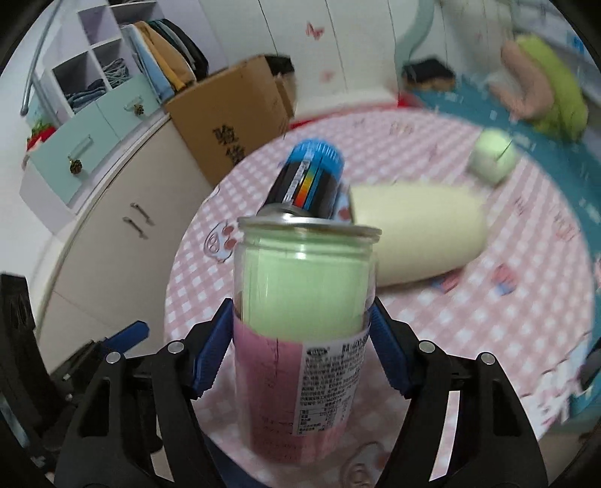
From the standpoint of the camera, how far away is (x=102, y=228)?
0.533 m

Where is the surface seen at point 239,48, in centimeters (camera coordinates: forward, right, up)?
(108.5, -40.4, 127.3)

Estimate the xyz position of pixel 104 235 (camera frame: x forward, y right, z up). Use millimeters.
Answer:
(538, -629, 19)

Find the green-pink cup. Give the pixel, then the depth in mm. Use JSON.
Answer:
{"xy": [301, 323], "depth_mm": 78}

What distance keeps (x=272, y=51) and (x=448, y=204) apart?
62.85 inches

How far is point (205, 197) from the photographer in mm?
1124

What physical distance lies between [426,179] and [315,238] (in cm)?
23.3

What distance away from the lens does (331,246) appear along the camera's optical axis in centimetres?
8.1

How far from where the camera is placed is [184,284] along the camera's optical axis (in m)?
0.252

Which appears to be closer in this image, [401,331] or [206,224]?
[401,331]

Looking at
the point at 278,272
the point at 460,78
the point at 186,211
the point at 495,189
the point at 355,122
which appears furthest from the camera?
the point at 460,78

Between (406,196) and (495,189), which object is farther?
(495,189)

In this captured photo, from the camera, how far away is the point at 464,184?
22.4cm

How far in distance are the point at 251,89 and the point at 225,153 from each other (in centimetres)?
35.3

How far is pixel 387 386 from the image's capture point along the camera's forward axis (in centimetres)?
13.7

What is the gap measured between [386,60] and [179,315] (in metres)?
1.751

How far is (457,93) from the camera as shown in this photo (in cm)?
94.8

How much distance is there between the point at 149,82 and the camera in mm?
756
